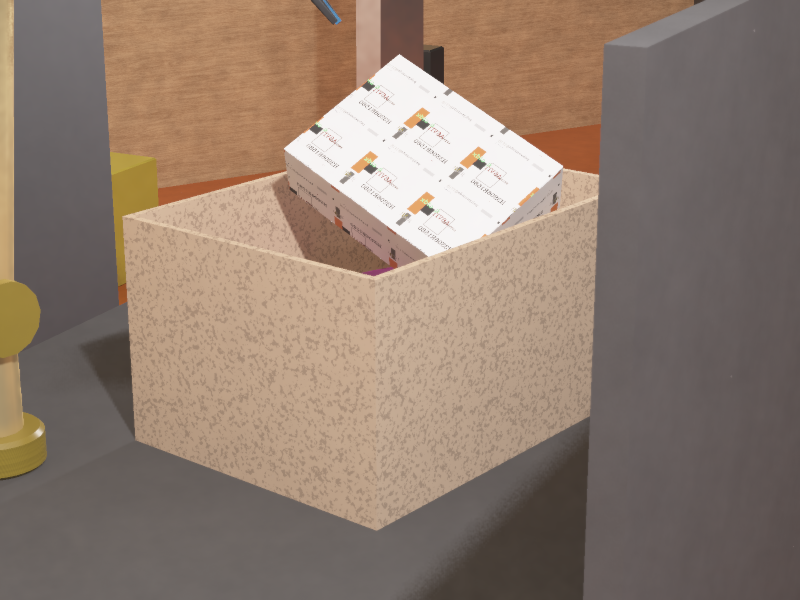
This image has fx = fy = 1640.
Tell me the distance from the viewpoint to the box @ (418, 168).
Answer:
1.52 meters
Check: point (343, 332) nearer than 2.1 meters to camera? (Y/N)
Answer:
Y
dist the box @ (418, 168) to point (297, 281)?
Answer:
0.22 meters
